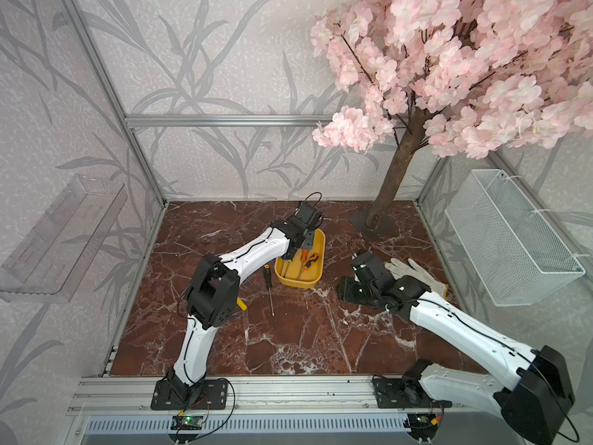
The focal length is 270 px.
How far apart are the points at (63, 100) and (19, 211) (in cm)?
31.9
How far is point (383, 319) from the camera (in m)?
0.886
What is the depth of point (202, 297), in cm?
54.8
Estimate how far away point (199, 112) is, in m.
0.956
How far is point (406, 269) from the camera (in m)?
0.999
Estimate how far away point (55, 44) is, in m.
0.694
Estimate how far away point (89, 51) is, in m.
0.774
